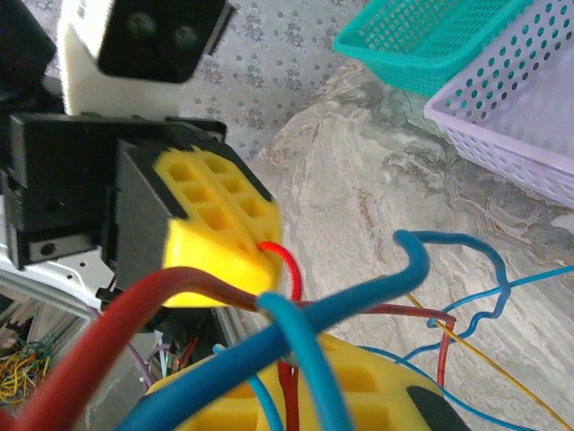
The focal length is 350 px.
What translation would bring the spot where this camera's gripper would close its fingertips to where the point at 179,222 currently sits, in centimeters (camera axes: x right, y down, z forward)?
(-3.5, -3.3, 1.7)

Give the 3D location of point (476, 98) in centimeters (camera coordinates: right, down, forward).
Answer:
(19.7, -12.3, 36.3)

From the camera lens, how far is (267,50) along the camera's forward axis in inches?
27.41

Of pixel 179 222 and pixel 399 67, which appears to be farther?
pixel 399 67

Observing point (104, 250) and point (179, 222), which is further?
point (104, 250)

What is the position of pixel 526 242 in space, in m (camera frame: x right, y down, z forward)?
(0.206, 0.023, 0.300)

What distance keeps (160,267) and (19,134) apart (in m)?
0.062

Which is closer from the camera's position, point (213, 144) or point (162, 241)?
point (162, 241)

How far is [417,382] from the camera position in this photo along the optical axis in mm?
64

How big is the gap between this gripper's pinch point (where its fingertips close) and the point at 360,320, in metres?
0.283

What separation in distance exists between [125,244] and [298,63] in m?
0.689

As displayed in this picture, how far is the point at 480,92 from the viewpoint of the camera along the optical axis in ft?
1.188

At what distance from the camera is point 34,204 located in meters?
0.125

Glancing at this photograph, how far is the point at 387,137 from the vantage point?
49.3cm

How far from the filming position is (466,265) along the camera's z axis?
0.322m

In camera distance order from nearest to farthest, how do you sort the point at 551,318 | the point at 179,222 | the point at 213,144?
1. the point at 179,222
2. the point at 213,144
3. the point at 551,318

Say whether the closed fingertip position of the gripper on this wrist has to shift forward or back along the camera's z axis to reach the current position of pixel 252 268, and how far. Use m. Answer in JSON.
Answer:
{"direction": "forward", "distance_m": 0.022}

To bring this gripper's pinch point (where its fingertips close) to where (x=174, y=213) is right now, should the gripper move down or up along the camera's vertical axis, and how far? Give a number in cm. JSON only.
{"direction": "up", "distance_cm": 3.6}

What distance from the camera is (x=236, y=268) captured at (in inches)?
4.52

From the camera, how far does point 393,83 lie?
524mm

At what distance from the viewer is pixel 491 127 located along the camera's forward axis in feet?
1.273

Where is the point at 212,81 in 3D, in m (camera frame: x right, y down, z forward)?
(-0.148, -0.262, 0.679)

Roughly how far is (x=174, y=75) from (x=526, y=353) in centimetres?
29.7

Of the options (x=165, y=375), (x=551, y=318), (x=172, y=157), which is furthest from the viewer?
(x=165, y=375)

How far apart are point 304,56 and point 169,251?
710mm

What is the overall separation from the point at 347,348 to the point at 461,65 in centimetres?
35.8

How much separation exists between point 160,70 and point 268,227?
7.6cm
